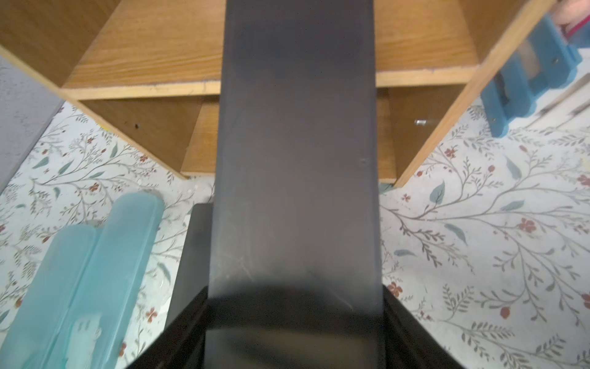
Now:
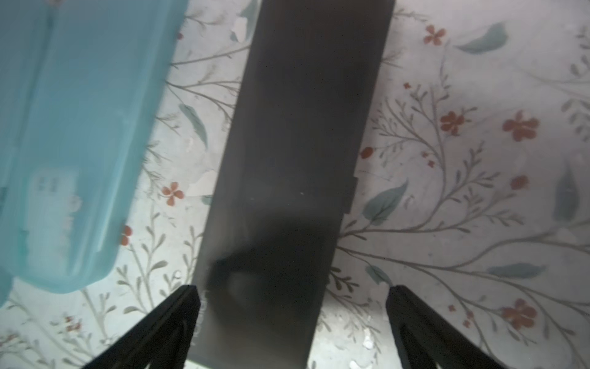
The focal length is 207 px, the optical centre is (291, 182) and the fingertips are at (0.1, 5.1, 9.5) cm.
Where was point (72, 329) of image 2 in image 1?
out of view
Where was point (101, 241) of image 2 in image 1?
[109, 354]
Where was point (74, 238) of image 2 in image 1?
[94, 355]
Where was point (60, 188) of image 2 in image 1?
[91, 326]
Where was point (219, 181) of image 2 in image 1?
[172, 301]
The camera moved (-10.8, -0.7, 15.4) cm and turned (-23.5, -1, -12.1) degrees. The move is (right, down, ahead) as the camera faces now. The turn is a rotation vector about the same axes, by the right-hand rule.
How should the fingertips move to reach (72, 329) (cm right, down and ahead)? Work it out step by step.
Match in image 1: out of view, so can't triangulate
Estimated depth ~ 14.6 cm
Right of the camera ~ -15.5 cm
Down from the camera ~ 9.8 cm
From the fingertips = (right, down, depth) - fingertips = (-15.5, 9.8, 14.6) - (0.1, 5.1, 9.5) = (-15.6, 4.7, 5.1) cm
Would closing now pinch that exact spot? no
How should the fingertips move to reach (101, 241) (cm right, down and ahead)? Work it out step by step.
Match in image 1: (109, 354)
Lens distortion: small, but non-square pixels can throw off triangulation
Estimated depth ~ 13.1 cm
Right of the camera ~ -12.1 cm
Down from the camera ~ 3.5 cm
From the fingertips = (right, down, depth) - fingertips = (-12.1, 3.5, 13.1) - (0.1, 5.1, 9.5) = (-12.2, -1.6, 3.6) cm
Would closing now pinch that exact spot? no
